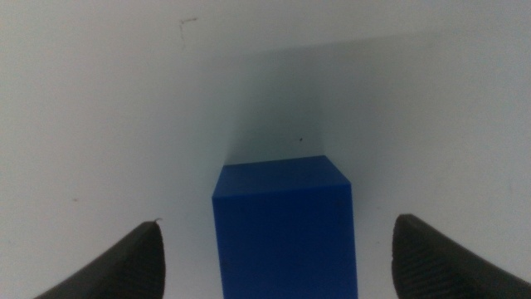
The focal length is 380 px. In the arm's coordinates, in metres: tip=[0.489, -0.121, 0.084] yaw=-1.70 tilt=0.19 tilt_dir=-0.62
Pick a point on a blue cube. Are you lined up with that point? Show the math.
Blue cube: at (283, 199)
Going straight down, the gripper lands at: (273, 230)
Gap right in the image ≈ 0.004 m
Gap up in the image ≈ 0.011 m
Image right, in the arm's axes = (cos(yaw), sin(yaw)) = (cos(-1.70), sin(-1.70)) = (-0.129, -0.992)
Image up, in the arm's axes = (-sin(yaw), cos(yaw)) = (0.992, -0.129)
Move = gap right × image right + gap up × image up = 0.004 × (-0.129, -0.992) + 0.011 × (0.992, -0.129) = (0.010, -0.005) m
Target = tip + move = (0.489, -0.121) + (0.010, -0.005) = (0.499, -0.126) m
Length of the move = √(0.010² + (-0.005)²) = 0.011 m
Lined up (within 0.02 m)? 0.011 < 0.02, so yes
